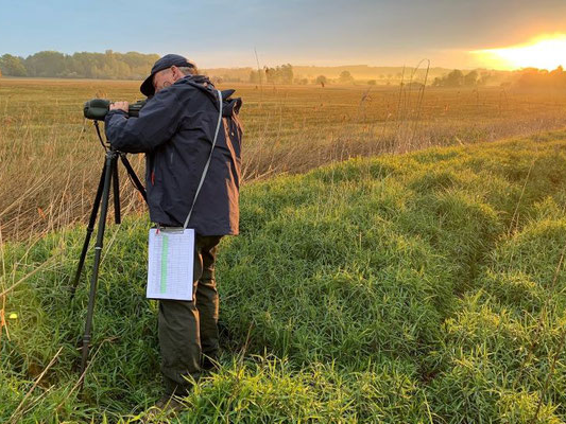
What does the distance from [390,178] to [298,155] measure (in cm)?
288

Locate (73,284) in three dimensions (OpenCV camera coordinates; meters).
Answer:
(-1.61, 0.56, 2.93)

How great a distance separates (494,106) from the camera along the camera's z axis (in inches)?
1248

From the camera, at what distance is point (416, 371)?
280 cm

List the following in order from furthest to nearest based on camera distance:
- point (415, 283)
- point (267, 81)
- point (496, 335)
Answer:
point (267, 81) > point (415, 283) > point (496, 335)

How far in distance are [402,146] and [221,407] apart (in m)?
8.63

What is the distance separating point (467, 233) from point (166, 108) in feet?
13.5

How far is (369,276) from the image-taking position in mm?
3649

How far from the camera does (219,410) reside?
6.56 ft

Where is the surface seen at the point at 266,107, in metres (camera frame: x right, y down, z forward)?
(-1.20, -7.33, 26.71)

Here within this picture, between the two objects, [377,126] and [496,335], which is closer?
[496,335]

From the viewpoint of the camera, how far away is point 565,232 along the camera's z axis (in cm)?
452

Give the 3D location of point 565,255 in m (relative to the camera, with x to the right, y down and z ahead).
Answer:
(3.02, 0.47, 4.11)

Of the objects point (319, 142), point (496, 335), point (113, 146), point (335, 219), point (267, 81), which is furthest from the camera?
point (319, 142)

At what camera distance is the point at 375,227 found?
4410mm

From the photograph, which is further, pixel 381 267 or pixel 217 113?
pixel 381 267

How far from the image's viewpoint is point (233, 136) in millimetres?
2522

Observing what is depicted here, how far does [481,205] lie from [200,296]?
434 cm

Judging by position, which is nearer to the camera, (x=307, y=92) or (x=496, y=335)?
(x=496, y=335)

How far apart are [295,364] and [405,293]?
1.21 meters

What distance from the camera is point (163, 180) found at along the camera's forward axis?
7.43 ft

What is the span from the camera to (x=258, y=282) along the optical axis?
360 centimetres

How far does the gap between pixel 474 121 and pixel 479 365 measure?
17656 millimetres
